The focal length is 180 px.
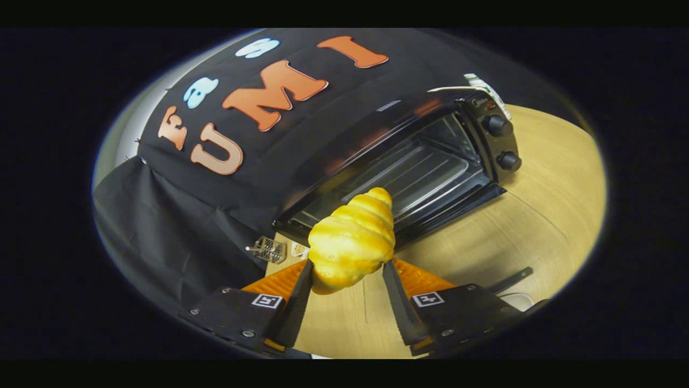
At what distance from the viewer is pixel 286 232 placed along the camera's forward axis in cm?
26.5

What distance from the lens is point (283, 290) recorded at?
91 mm

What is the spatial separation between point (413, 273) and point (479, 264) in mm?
161

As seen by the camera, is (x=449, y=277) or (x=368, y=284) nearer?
(x=449, y=277)

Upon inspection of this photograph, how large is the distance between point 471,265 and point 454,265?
0.090 feet

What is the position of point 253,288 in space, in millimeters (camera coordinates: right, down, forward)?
(-59, 69, 87)

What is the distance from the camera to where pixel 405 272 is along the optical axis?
0.113 metres

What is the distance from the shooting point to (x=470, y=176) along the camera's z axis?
0.773ft

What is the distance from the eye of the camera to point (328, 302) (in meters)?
0.311

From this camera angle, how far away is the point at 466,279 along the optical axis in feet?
0.572

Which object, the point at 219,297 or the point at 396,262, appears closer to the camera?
the point at 219,297

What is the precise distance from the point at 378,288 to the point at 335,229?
0.711 ft

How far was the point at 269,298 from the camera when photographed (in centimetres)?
7.2

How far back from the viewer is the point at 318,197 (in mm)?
238

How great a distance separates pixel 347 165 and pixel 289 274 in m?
0.153

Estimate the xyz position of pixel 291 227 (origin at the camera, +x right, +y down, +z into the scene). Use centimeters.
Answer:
(-8.4, 6.0, 26.6)

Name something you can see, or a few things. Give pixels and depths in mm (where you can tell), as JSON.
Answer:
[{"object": "wooden table", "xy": [528, 226]}, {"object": "black cloth wall", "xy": [177, 226]}, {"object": "pale container", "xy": [488, 88]}, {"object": "golden croissant", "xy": [352, 240], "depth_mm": 125}, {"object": "black toaster oven", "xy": [409, 161]}]

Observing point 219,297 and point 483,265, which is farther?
point 483,265
